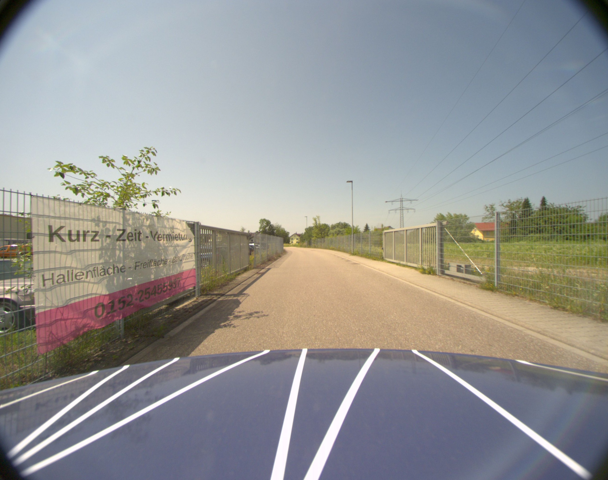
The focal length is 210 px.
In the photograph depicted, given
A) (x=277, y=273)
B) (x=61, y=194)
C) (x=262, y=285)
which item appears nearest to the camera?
(x=61, y=194)

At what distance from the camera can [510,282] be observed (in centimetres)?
639

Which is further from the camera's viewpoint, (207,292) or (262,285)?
(262,285)

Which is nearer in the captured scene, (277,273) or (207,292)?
(207,292)

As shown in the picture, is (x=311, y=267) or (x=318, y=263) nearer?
(x=311, y=267)

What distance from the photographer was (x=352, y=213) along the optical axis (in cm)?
2194

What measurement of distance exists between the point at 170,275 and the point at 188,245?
1.00 meters

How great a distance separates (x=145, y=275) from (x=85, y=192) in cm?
158

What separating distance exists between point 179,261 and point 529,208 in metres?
80.2

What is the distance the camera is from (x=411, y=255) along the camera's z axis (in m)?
10.9

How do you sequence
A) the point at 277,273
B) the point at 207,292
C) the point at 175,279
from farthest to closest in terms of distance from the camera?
1. the point at 277,273
2. the point at 207,292
3. the point at 175,279

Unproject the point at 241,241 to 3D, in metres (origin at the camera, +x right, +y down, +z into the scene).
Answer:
(-3.29, -0.06, 11.07)

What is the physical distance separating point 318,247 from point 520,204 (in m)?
67.4

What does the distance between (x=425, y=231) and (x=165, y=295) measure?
9.78 m

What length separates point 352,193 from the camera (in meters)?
22.0

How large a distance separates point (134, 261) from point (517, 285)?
8888mm

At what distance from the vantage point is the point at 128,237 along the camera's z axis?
3529mm

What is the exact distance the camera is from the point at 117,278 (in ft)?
10.9

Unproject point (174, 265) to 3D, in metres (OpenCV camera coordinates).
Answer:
(-2.94, 0.53, 4.80)

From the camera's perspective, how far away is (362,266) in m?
12.8

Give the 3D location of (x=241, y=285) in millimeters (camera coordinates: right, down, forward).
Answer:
(-2487, 1670, 8326)

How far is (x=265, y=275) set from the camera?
34.3 feet

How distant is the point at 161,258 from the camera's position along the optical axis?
4356 millimetres
